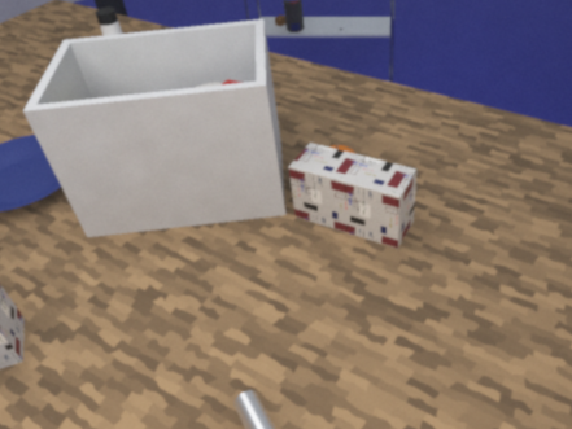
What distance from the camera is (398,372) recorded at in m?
0.62

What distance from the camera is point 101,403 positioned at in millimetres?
635

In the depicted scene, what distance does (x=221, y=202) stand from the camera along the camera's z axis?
81.3 centimetres

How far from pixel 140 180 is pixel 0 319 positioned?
0.24 meters

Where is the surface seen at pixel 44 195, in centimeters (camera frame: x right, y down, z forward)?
(-38.3, -3.1, 90.4)

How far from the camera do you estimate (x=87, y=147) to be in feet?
2.42

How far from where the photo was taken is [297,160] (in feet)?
2.54

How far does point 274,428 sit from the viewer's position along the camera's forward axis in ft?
1.86

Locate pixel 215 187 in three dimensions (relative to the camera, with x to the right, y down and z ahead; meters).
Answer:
(-0.099, -0.039, 0.793)

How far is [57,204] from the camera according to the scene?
0.92 metres

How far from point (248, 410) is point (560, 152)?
64.9 centimetres

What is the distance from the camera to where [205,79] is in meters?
0.89

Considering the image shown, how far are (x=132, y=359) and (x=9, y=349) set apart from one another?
5.62 inches

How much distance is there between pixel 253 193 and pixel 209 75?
0.22 meters

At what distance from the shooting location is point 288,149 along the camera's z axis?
95.8cm

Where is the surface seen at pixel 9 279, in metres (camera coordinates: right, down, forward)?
(-0.387, 0.091, 0.800)
